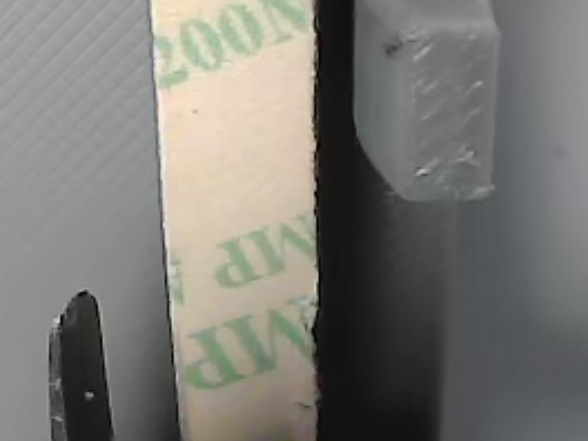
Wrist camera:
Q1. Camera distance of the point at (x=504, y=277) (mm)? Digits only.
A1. 187

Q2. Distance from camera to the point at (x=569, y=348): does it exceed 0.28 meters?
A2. nope

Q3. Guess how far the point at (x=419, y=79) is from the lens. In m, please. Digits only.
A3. 0.098

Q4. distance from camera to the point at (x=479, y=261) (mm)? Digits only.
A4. 186

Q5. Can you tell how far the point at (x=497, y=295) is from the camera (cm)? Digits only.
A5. 18.9

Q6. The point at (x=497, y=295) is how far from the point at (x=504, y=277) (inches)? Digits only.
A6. 0.1

